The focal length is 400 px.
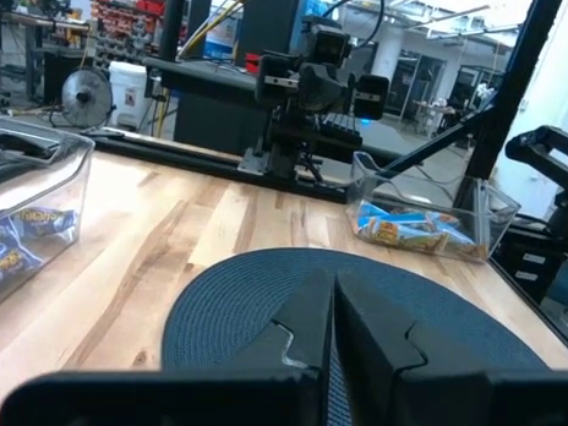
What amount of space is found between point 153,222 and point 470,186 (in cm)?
71.9

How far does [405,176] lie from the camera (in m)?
0.91

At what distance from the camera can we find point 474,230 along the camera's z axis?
780 mm

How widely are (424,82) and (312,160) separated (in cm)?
433.2

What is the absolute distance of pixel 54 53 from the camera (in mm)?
3725

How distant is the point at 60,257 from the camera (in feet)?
1.64

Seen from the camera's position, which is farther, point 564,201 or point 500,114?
point 564,201

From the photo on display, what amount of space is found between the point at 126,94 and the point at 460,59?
3728 millimetres

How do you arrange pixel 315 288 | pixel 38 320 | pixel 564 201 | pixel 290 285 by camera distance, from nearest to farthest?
pixel 315 288 → pixel 38 320 → pixel 290 285 → pixel 564 201

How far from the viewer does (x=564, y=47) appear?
3519 mm

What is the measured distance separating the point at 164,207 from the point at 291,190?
1.083ft

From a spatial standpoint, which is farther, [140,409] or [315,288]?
[315,288]

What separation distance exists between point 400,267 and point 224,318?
365 millimetres

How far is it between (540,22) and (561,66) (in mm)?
3569

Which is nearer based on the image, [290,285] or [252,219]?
[290,285]

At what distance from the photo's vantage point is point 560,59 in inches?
139.84

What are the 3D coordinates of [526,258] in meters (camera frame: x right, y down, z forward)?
(0.626, 0.118, 0.993)

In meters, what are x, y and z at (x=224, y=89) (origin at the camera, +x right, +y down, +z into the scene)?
(-0.197, -0.410, 1.333)

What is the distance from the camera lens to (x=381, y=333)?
0.224ft

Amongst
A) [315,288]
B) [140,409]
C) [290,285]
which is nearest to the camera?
[140,409]

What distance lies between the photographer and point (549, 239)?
38.71 inches

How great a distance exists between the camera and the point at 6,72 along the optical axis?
391.2 cm

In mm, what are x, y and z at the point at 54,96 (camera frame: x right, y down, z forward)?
(-2160, -1101, 3791)
